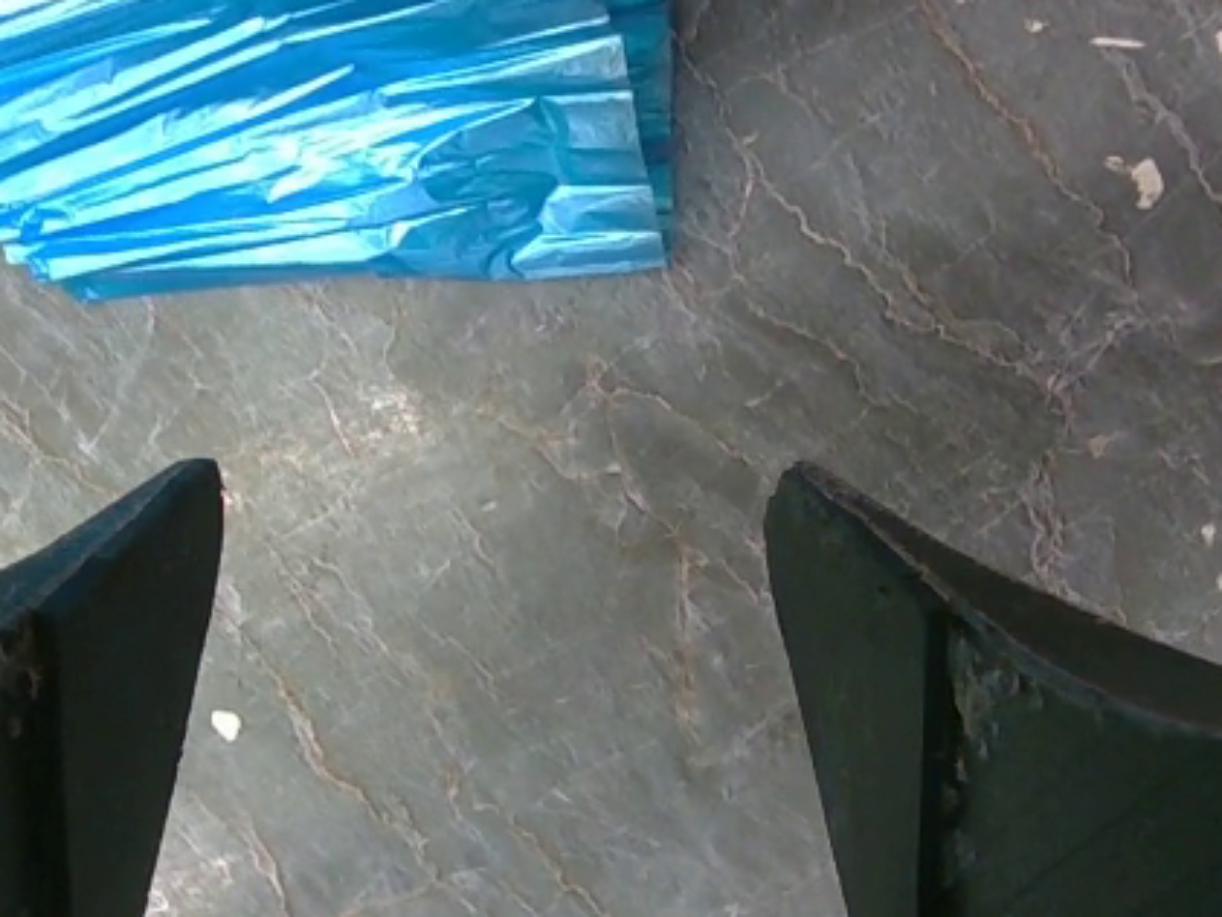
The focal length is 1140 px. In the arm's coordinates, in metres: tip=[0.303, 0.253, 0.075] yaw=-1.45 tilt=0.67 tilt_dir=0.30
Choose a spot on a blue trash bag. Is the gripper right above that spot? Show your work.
Blue trash bag: pixel (378, 88)
Going straight down, the gripper lands at: (537, 372)
Error right in the picture ≈ -0.022 m
Error up in the picture ≈ 0.052 m
Picture right, in the arm's axes = (cos(yaw), sin(yaw)) = (cos(-1.45), sin(-1.45)) = (0.121, -0.993)
Picture up, in the arm's axes = (-sin(yaw), cos(yaw)) = (0.993, 0.121)
Move = error right × picture right + error up × picture up = -0.022 × (0.121, -0.993) + 0.052 × (0.993, 0.121) = (0.049, 0.028) m
New position = tip + move = (0.303, 0.253) + (0.049, 0.028) = (0.352, 0.281) m
Distance to move = √(0.049² + 0.028²) = 0.056 m
Lined up (within 0.02 m)? 0.056 ≥ 0.02, so no
